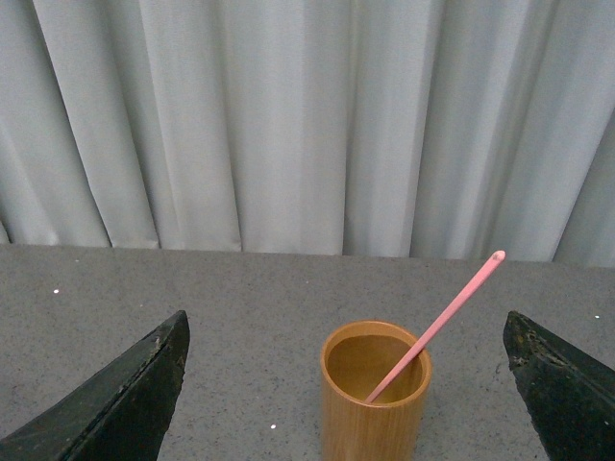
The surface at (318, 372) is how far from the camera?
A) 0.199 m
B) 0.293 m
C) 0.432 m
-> C
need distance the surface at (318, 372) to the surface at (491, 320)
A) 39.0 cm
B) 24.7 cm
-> B
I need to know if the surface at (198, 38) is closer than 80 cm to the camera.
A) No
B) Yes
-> B
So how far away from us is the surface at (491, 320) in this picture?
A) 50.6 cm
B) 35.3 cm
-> A
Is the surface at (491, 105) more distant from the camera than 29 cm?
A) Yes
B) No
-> A
